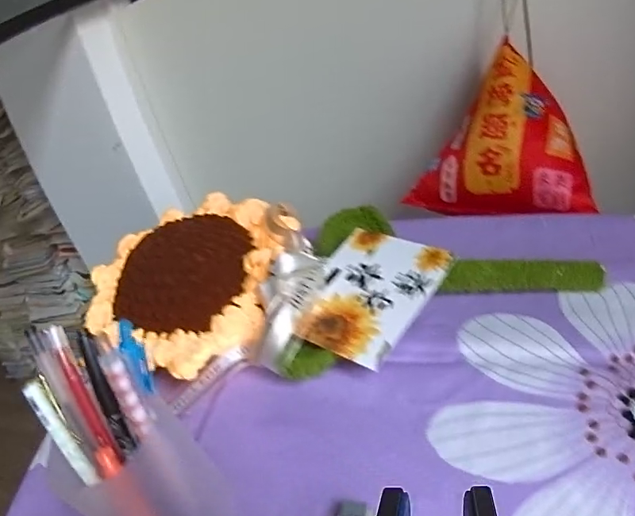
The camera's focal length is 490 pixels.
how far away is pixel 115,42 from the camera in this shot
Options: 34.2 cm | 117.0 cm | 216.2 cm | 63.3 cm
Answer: 63.3 cm
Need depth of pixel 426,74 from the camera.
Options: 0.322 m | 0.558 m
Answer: 0.558 m
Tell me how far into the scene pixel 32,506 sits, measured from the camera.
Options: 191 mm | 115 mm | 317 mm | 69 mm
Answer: 317 mm
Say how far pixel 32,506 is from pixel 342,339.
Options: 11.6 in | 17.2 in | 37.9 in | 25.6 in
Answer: 11.6 in
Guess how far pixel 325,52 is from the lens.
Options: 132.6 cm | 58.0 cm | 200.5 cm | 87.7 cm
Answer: 58.0 cm
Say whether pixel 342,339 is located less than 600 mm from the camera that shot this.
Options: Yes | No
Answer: Yes
